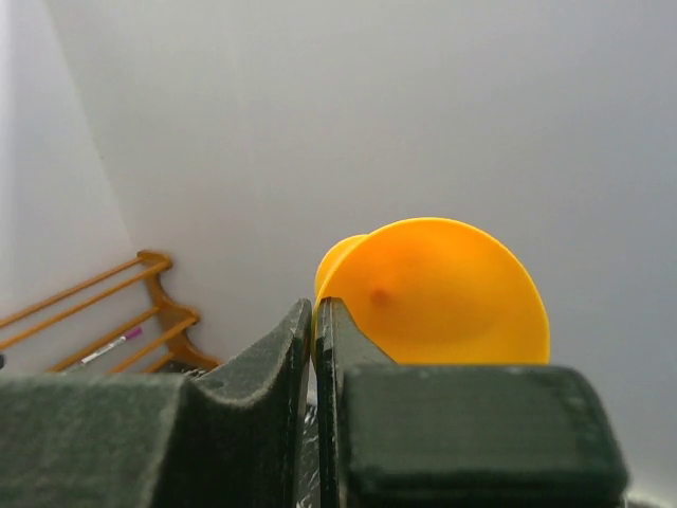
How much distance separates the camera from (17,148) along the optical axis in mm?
739

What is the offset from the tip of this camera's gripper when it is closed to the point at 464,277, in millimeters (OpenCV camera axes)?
(62, -8, 30)

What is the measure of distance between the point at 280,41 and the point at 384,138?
0.681 feet

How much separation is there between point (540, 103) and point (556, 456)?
0.544 meters

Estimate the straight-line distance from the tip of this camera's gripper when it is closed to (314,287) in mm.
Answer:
625

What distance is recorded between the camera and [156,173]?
0.827 m

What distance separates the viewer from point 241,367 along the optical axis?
82mm

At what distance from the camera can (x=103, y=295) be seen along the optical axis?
869 millimetres

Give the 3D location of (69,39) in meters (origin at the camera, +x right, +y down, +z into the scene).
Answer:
(-0.510, -0.412, 0.776)

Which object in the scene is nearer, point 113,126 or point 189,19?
point 189,19

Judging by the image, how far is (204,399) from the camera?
4.1 centimetres

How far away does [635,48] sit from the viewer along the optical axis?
42.2 centimetres

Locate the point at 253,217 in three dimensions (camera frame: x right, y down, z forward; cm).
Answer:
(-15.9, -7.5, 77.0)

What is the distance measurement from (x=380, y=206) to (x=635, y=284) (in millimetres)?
357

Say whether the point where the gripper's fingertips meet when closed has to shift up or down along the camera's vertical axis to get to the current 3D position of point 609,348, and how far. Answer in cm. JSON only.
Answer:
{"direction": "down", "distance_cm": 11.1}

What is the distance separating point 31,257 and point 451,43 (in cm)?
81.1

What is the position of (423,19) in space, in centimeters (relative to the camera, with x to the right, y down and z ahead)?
(10.4, -29.3, 50.8)

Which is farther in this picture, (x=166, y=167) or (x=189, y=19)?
(x=166, y=167)

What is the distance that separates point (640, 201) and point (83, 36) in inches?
36.91

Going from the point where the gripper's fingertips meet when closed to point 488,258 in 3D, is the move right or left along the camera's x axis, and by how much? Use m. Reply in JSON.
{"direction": "right", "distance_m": 0.070}

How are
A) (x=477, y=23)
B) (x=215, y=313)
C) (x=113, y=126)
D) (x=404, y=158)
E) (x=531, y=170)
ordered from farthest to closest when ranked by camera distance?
(x=215, y=313), (x=113, y=126), (x=404, y=158), (x=531, y=170), (x=477, y=23)

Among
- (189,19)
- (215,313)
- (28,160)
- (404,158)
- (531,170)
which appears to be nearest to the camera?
(531,170)

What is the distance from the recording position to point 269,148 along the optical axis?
691 millimetres

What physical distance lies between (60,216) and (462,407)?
968 millimetres

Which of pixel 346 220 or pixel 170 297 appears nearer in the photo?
pixel 346 220

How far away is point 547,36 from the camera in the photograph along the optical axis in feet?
1.488

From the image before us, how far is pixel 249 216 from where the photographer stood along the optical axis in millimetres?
773
